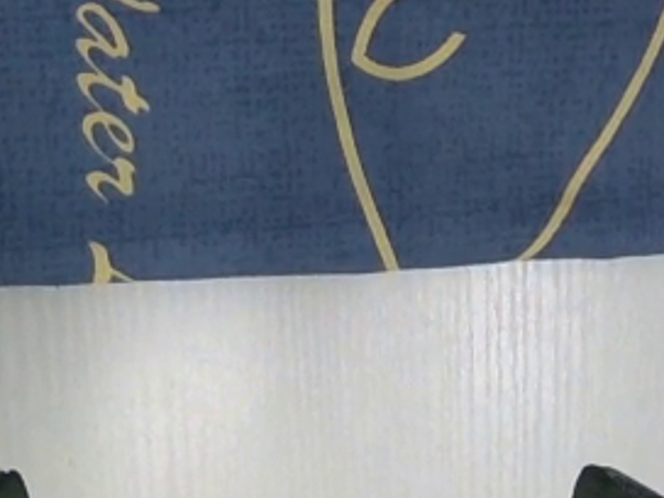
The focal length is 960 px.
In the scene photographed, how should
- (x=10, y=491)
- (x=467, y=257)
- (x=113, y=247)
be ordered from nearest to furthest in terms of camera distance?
(x=10, y=491)
(x=113, y=247)
(x=467, y=257)

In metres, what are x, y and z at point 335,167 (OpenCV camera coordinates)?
(0.001, -0.023, 0.287)

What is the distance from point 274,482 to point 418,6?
0.15m

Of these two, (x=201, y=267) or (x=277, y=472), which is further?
(x=277, y=472)

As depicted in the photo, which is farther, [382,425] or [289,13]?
[382,425]

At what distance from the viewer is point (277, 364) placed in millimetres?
296

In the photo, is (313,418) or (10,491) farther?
(313,418)

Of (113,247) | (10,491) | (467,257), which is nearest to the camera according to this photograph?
(10,491)

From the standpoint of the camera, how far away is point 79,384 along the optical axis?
0.933 ft

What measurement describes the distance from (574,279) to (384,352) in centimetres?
6.6

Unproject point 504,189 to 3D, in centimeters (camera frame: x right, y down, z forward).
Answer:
(5.2, -1.7, 29.8)

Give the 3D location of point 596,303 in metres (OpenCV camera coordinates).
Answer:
(0.086, 0.019, 0.315)

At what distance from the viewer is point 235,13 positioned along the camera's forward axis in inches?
10.88

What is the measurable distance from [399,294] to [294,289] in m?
0.03

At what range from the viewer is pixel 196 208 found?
28.0 centimetres

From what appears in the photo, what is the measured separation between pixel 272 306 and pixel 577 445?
117 millimetres

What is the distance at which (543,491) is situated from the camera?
1.060 feet

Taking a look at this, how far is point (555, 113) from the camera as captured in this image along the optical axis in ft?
0.98

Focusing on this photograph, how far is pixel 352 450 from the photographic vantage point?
1.003ft

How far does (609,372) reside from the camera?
1.050ft

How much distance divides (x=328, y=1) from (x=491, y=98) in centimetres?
5.7

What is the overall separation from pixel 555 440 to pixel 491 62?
12.6 centimetres

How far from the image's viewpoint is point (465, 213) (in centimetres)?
29.6
